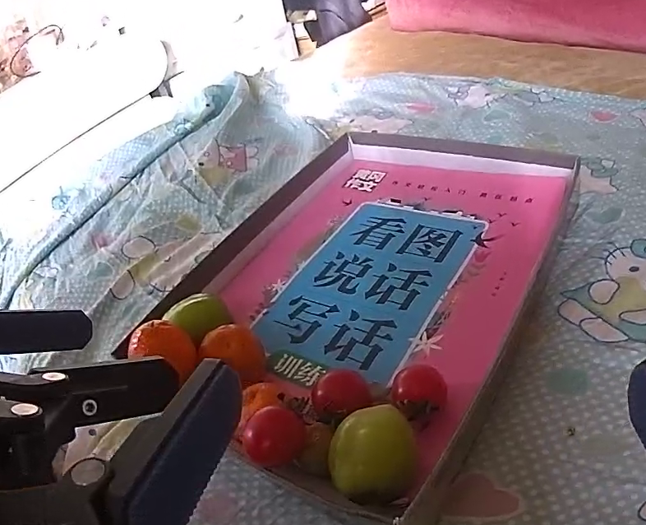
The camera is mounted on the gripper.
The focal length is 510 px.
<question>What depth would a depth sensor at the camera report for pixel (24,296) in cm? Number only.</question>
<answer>45.4</answer>
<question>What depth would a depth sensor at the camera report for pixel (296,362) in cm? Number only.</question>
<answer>30.9</answer>
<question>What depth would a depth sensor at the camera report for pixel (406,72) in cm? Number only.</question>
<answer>67.1</answer>
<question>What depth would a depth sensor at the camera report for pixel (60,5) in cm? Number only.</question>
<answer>119.8</answer>
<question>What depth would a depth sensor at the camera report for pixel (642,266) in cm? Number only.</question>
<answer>29.1</answer>
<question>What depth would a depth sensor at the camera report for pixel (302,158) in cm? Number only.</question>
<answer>52.5</answer>
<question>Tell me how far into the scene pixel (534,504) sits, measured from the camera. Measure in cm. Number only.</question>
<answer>20.4</answer>
